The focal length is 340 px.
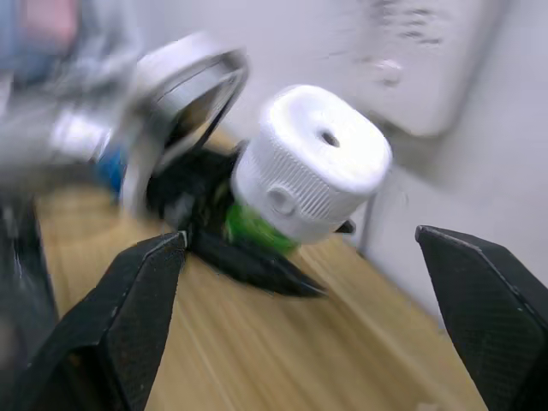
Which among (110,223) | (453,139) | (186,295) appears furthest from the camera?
(110,223)

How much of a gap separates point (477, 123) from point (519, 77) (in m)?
0.04

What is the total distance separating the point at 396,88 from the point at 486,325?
0.18 metres

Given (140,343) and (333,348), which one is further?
(333,348)

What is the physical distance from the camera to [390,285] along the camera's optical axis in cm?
32.8

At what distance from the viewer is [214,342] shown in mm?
282

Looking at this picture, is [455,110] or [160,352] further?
[455,110]

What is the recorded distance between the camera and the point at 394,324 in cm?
29.6

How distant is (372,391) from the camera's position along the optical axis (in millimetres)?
254

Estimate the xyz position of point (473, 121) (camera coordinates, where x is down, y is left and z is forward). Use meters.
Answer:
(-0.055, -0.128, 0.215)

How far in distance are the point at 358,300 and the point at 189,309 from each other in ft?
0.52

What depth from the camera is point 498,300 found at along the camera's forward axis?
68 millimetres

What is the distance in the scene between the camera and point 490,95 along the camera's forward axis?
0.659 feet

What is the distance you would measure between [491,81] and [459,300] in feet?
0.57

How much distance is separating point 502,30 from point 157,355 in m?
0.23

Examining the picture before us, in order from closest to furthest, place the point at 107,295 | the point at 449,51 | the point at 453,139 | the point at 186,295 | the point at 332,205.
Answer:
the point at 107,295 → the point at 332,205 → the point at 449,51 → the point at 453,139 → the point at 186,295

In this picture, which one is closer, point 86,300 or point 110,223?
point 86,300

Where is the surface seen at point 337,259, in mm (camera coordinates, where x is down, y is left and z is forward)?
(57, -65, 352)

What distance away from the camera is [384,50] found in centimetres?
21.2

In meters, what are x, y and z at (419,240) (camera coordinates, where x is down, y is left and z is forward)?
(0.011, -0.046, 0.106)

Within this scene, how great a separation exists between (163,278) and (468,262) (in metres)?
0.07

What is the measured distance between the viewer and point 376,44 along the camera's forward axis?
0.22 m

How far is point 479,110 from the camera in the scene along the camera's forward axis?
0.21 m
